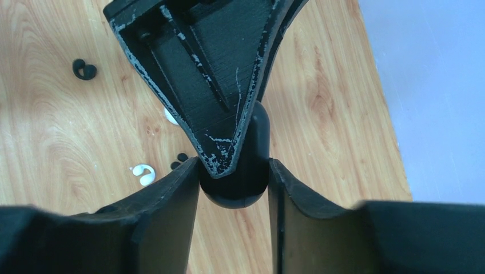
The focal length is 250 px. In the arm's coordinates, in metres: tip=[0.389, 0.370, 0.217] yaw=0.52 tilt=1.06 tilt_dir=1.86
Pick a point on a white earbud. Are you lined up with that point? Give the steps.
White earbud: at (145, 178)
Going straight down, the gripper lands at: (181, 168)
Offset right in the picture: about -0.046 m
Offset up in the picture: about -0.013 m
Picture right, in the arm's axes = (cos(yaw), sin(yaw)) = (cos(0.52), sin(0.52)) = (0.868, 0.497)
Picture up, in the arm's axes = (-sin(yaw), cos(yaw)) = (-0.497, 0.868)
Move = offset right * picture right + offset up * picture up = -0.046 * (0.868, 0.497) + (-0.013) * (-0.497, 0.868) = (-0.033, -0.034) m
New position = tip + move = (0.389, 0.370) + (-0.033, -0.034) = (0.356, 0.336) m
Length of the move = sqrt((-0.033)^2 + (-0.034)^2) = 0.047 m
Lined up (within 0.02 m)? 0.047 >= 0.02, so no
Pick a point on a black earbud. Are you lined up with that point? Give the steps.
Black earbud: at (90, 69)
Going straight down, the gripper lands at: (181, 168)
Offset right in the picture: about -0.115 m
Offset up in the picture: about 0.117 m
Picture right, in the arm's axes = (cos(yaw), sin(yaw)) = (cos(0.52), sin(0.52)) = (0.868, 0.497)
Picture up, in the arm's axes = (-sin(yaw), cos(yaw)) = (-0.497, 0.868)
Move = offset right * picture right + offset up * picture up = -0.115 * (0.868, 0.497) + 0.117 * (-0.497, 0.868) = (-0.158, 0.044) m
New position = tip + move = (0.389, 0.370) + (-0.158, 0.044) = (0.231, 0.414) m
Length of the move = sqrt((-0.158)^2 + 0.044^2) = 0.164 m
Lined up (within 0.02 m)? 0.164 >= 0.02, so no
